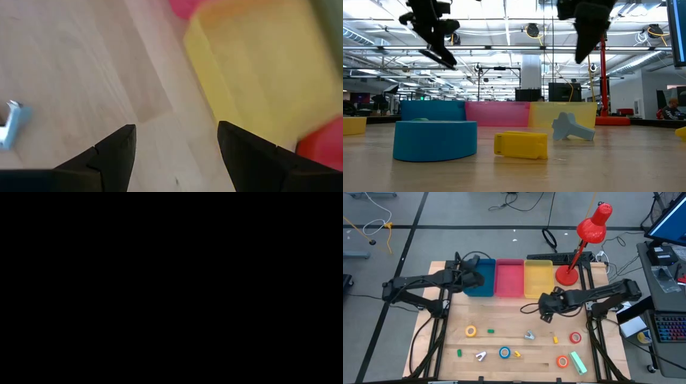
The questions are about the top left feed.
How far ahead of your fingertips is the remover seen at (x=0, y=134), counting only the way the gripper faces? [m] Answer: 0.079 m
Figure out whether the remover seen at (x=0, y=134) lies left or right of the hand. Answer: left
